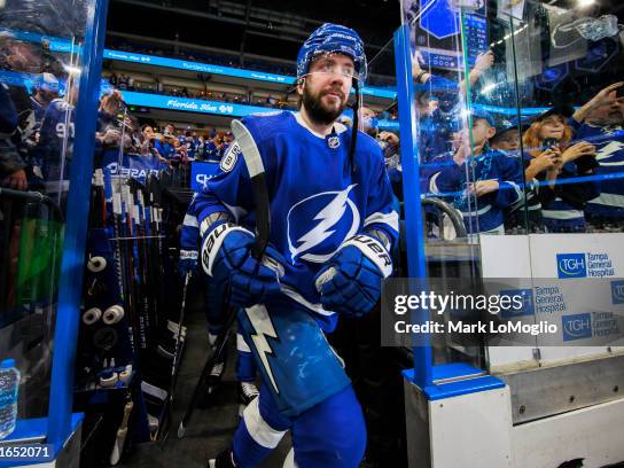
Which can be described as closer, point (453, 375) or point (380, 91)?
point (453, 375)

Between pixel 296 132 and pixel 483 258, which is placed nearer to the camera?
pixel 296 132

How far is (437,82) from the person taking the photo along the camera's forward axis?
153cm

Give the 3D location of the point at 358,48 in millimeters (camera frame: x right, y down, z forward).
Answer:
(162, -646, 1040)

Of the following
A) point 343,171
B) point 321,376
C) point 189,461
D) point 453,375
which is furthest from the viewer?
point 189,461

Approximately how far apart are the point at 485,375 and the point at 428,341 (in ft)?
1.22

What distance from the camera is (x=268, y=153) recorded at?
100 cm

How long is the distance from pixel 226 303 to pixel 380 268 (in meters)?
0.53

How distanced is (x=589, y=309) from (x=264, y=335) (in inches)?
65.8

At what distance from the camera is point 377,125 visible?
338cm

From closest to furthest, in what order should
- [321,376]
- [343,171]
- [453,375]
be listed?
[321,376], [343,171], [453,375]

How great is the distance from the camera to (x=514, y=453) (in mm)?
1324

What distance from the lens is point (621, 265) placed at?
5.25 ft

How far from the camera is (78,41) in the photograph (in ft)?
4.11

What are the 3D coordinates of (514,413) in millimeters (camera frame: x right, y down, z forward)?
(929, 823, 1353)

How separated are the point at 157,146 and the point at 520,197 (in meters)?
5.84

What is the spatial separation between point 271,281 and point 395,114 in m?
2.59

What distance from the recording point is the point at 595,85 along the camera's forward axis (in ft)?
7.32

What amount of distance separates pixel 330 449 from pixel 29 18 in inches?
89.4

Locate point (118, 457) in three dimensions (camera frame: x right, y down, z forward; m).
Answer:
(-0.95, 1.09, 1.48)

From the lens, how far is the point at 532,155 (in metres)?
2.01

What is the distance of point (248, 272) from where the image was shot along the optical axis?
848mm
